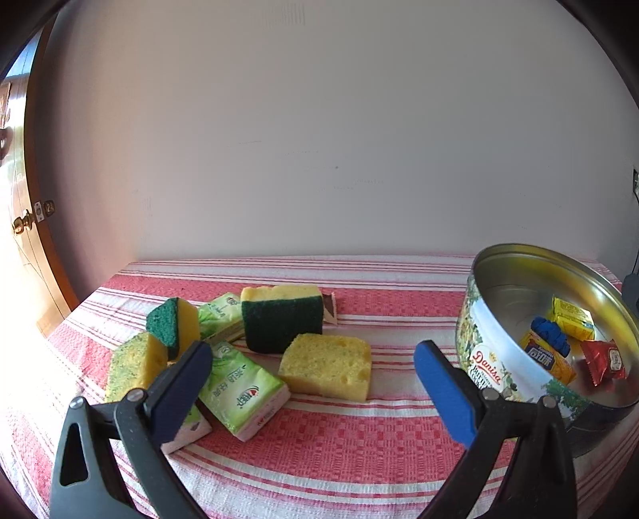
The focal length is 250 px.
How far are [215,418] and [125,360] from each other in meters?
0.084

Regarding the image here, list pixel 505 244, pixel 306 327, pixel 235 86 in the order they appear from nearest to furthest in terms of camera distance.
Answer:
pixel 306 327
pixel 505 244
pixel 235 86

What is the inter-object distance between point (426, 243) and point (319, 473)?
1.157 feet

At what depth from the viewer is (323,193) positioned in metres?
0.353

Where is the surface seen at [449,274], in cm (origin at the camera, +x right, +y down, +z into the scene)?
(19.8, 0.2, 31.3)

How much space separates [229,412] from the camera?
0.136 m

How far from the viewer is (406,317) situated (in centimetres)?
24.6

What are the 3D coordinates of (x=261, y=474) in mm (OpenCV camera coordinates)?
(-33, 132, 117)

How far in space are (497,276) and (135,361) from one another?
385 millimetres

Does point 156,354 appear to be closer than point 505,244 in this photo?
Yes

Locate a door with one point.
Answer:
[24, 224]

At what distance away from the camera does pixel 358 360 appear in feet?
0.575

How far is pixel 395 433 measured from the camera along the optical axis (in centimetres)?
13.7

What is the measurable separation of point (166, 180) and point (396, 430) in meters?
0.494

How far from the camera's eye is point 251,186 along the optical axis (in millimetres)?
363

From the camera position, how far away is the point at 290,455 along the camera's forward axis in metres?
0.131

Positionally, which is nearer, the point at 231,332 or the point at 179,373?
the point at 179,373

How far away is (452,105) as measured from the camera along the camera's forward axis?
0.820 feet
